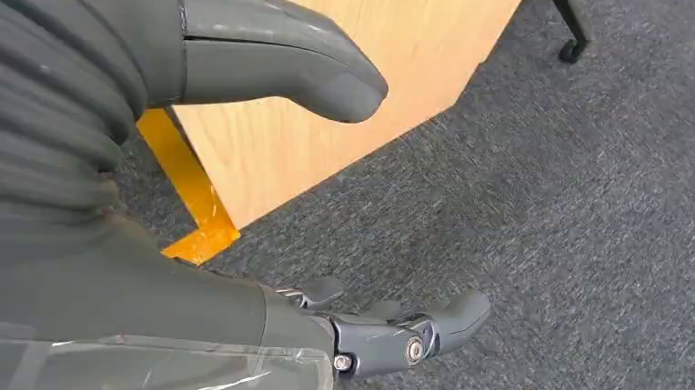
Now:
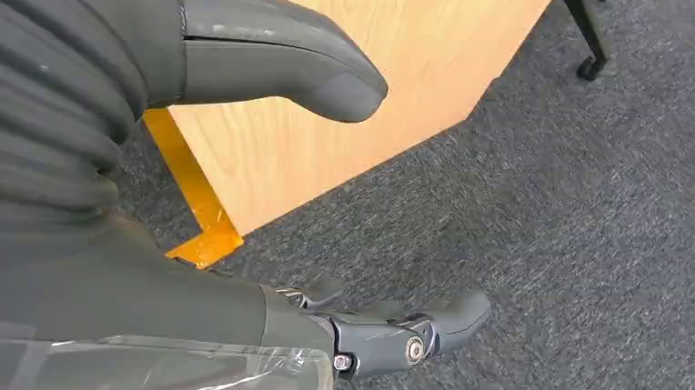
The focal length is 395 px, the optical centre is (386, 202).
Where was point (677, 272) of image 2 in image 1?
[665, 244]
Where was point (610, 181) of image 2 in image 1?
[597, 159]
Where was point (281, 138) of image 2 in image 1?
[276, 125]
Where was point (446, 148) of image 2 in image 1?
[436, 134]
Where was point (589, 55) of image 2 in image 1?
[571, 39]
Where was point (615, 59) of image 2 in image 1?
[595, 41]
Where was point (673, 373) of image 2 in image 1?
[666, 340]
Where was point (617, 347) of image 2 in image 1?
[612, 319]
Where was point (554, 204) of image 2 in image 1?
[544, 184]
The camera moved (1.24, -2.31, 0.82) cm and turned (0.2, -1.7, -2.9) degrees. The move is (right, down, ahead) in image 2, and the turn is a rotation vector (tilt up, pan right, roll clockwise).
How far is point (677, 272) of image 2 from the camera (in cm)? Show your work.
Match in image 1: (665, 244)
Lens distortion: small
Without the rotation = (665, 244) rotated by (-0.2, 1.7, 2.9) degrees = (680, 261)
Disparity in y = 261 − 272 = -11 px
Pixels from centre = 261 − 202 = 59 px
Depth = (focal length × move down − pixels from centre × move ahead) ÷ disparity = (395 × (-2.31) − 59 × 0.82) ÷ (-11) = (-912.45 − 48.38) ÷ (-11) = -960.83 ÷ (-11) = 87.3 cm
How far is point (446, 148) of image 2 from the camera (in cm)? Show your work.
Match in image 1: (436, 134)
Lens distortion: small
Without the rotation = (436, 134) rotated by (-0.2, 1.7, 2.9) degrees = (451, 138)
Disparity in y = 138 − 148 = -10 px
Pixels from centre = 138 − 202 = -64 px
Depth = (focal length × move down − pixels from centre × move ahead) ÷ disparity = (395 × (-2.31) − (-64) × 0.82) ÷ (-10) = (-912.45 − (-52.48)) ÷ (-10) = -859.97 ÷ (-10) = 86.0 cm
